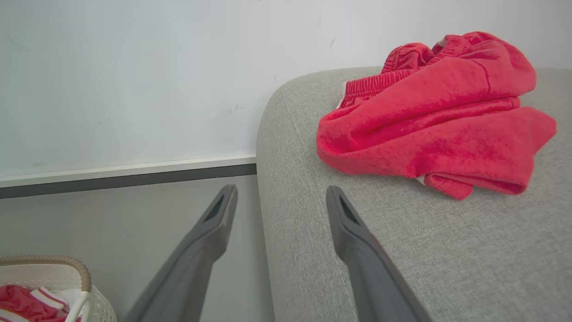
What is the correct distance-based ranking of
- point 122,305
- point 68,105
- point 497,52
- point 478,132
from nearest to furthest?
point 478,132 < point 497,52 < point 122,305 < point 68,105

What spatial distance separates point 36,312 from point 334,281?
0.463 metres

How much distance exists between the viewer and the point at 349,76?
1.078 ft

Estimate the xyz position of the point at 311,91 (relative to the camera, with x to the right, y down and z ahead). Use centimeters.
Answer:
(3.3, -9.1, 30.7)

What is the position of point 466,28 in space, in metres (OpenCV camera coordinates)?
(0.401, -0.294, 0.505)

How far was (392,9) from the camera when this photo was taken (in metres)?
0.461

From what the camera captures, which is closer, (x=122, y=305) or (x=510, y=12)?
(x=122, y=305)

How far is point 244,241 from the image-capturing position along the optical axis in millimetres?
502

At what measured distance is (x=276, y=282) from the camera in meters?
0.211

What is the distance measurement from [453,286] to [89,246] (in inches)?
25.41

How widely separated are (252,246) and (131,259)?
256mm

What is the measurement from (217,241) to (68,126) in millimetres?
622

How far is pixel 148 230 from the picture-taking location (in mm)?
509

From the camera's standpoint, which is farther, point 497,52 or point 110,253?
point 110,253

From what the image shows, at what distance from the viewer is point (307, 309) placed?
0.151 m

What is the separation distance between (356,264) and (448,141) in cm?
12.4

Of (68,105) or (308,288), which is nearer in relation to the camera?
(308,288)

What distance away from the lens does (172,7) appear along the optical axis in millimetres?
399

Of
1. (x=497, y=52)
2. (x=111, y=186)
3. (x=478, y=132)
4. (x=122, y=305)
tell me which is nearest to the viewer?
(x=478, y=132)

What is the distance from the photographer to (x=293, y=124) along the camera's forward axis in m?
0.273

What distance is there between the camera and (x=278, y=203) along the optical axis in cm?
23.3

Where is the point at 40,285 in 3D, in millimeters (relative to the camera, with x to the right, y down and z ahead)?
(-389, 195, 317)

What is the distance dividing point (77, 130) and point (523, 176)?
0.721 meters
